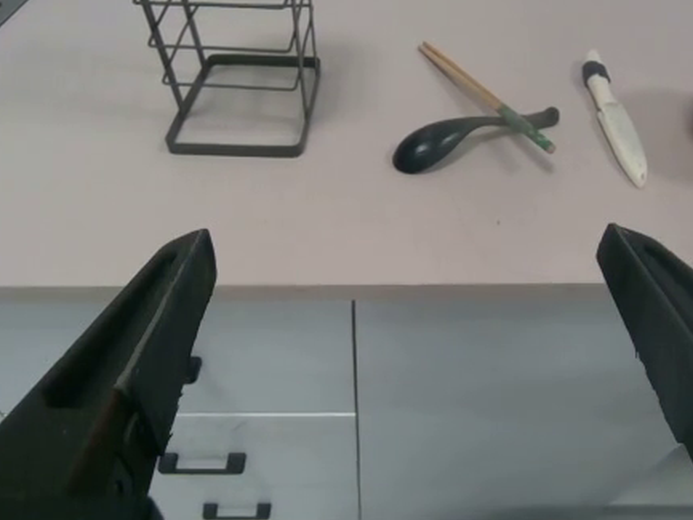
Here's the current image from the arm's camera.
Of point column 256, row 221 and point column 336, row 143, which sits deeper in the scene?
point column 336, row 143
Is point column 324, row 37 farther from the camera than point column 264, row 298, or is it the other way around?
point column 324, row 37
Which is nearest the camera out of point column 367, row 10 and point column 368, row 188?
point column 368, row 188
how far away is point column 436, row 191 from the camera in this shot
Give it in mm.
403
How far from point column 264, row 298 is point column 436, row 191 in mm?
157
